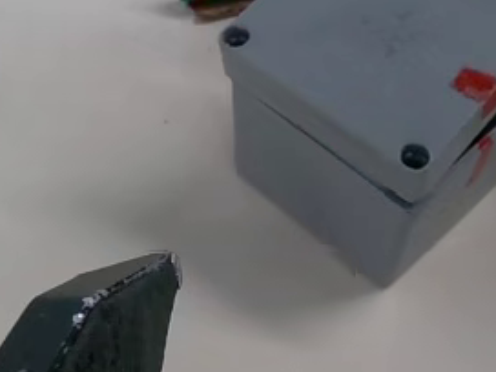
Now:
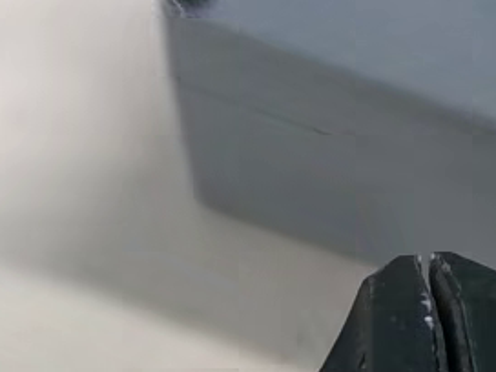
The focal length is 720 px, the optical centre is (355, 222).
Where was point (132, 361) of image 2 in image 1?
out of view
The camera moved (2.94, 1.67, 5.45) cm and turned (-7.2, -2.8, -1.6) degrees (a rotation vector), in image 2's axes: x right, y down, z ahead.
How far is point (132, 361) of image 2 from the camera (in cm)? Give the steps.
Match in image 1: out of view, so can't triangulate
Estimated depth ≈ 13.7 cm
